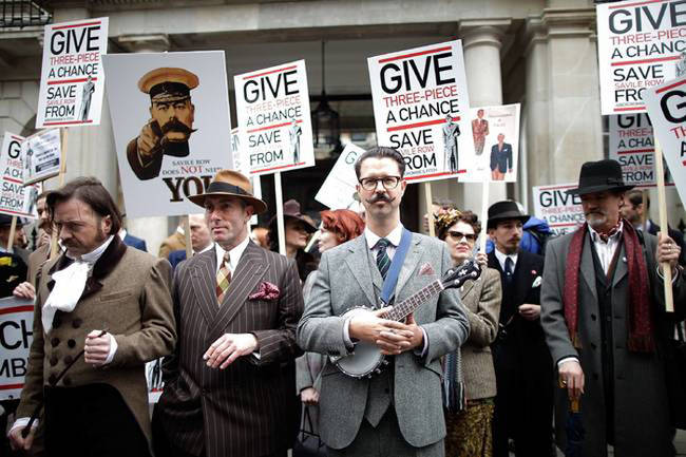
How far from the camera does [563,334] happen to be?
365cm

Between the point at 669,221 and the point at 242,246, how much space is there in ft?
36.2

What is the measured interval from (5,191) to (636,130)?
7924 millimetres

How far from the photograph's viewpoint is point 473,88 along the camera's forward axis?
10.0 metres

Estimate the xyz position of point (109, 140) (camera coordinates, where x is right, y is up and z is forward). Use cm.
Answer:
(-448, 168, 1095)

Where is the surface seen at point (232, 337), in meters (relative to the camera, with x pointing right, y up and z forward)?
(-0.56, -0.55, 2.88)

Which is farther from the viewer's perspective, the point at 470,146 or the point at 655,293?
the point at 470,146

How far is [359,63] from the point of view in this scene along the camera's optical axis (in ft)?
44.8

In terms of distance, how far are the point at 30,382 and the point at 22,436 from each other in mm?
288

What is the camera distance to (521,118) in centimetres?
1298

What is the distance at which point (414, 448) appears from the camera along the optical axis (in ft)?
8.83

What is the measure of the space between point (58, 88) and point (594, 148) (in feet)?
26.9

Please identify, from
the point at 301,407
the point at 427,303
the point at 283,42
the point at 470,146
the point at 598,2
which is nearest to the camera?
the point at 427,303

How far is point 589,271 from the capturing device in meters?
3.71

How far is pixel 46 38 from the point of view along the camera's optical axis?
5.74m

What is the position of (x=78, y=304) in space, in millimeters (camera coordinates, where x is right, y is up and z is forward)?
(-1385, -398, 2996)

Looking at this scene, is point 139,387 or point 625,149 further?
point 625,149

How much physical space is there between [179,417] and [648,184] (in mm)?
5841

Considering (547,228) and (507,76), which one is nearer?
(547,228)

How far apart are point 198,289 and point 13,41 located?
39.5 feet

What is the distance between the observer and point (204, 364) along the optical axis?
10.1 feet

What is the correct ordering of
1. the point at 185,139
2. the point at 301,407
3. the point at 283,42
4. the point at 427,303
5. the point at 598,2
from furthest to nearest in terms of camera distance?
the point at 283,42 → the point at 598,2 → the point at 185,139 → the point at 301,407 → the point at 427,303

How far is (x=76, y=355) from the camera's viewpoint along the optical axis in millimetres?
2941
